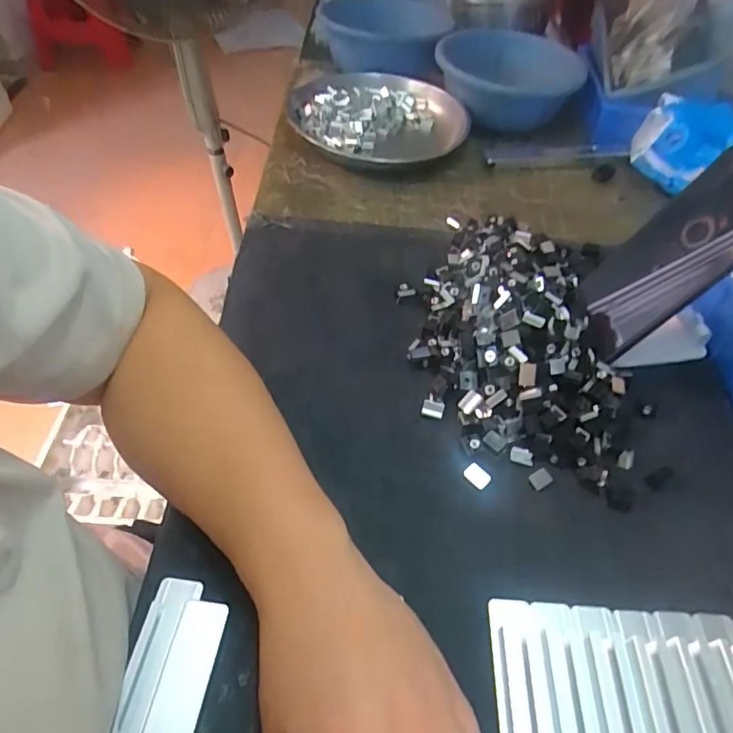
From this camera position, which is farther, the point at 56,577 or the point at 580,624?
the point at 580,624

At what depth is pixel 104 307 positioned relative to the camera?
12.09 inches

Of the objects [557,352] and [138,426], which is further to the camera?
[557,352]

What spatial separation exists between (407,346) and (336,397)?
0.07 m

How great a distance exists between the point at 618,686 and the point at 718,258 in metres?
0.29

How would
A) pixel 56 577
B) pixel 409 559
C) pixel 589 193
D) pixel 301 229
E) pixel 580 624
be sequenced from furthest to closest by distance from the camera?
1. pixel 589 193
2. pixel 301 229
3. pixel 409 559
4. pixel 580 624
5. pixel 56 577

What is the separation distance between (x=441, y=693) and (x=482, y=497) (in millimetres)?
147

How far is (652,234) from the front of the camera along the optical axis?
42.0 centimetres

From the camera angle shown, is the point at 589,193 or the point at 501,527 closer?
the point at 501,527

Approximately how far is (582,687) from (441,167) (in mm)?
572

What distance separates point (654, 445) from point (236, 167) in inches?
49.15

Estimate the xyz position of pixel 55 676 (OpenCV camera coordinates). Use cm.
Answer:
(-15.7, 15.7, 25.1)

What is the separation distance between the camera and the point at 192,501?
31.3 centimetres

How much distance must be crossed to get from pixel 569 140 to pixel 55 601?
0.78 meters

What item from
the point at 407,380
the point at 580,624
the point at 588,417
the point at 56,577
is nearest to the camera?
the point at 56,577

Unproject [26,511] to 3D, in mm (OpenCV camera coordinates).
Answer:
(-173, 75, 260)

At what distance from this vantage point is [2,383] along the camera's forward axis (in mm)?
289

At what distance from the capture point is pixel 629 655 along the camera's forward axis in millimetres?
290

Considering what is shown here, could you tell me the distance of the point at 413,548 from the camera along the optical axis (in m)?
0.35

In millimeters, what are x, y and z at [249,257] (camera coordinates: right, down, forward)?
(-116, -107, 528)

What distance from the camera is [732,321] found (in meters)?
0.45

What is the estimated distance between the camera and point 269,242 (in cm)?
54.4

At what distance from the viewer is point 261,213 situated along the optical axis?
0.57 m
